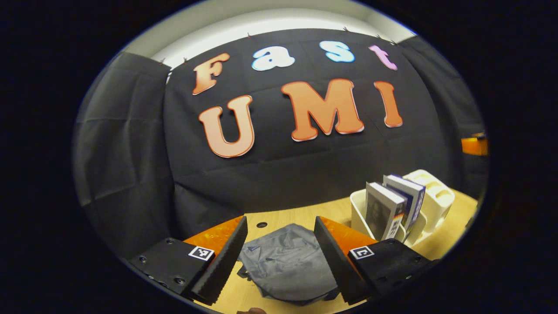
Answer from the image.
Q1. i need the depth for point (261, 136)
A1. 25.7in

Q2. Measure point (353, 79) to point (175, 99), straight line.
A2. 41.6in

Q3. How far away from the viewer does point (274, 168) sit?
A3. 27.2in

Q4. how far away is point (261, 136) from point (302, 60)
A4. 20.0in

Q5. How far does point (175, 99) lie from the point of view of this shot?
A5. 25.2in

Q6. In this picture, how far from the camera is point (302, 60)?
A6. 20.7in

